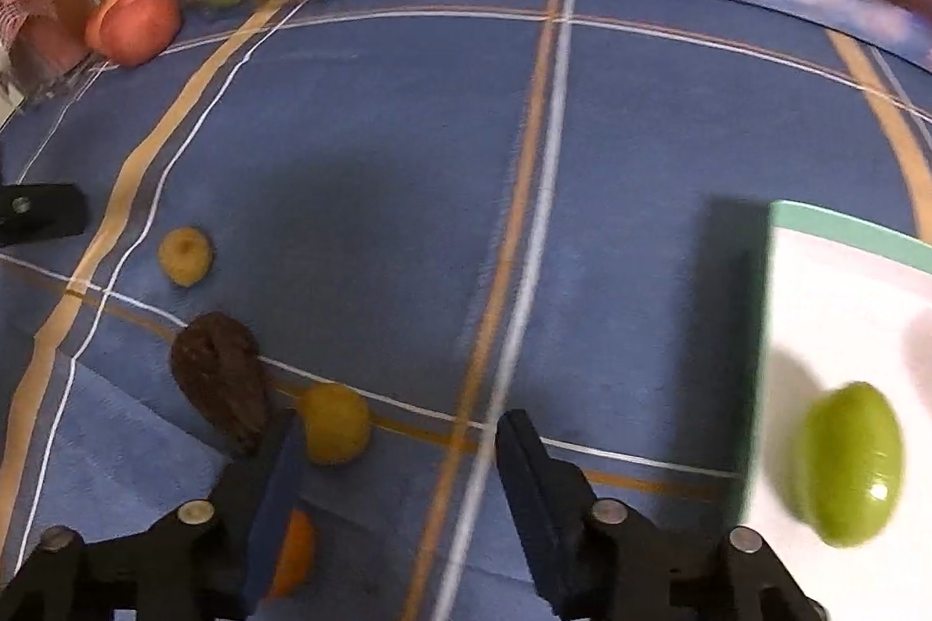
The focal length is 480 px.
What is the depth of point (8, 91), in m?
0.35
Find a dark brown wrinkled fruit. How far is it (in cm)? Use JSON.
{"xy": [223, 379], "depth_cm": 15.7}
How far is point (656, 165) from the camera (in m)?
0.17
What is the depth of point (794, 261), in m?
0.14
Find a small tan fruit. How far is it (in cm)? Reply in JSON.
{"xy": [186, 255], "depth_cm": 19.9}
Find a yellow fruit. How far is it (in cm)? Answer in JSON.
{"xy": [334, 422], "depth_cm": 14.6}
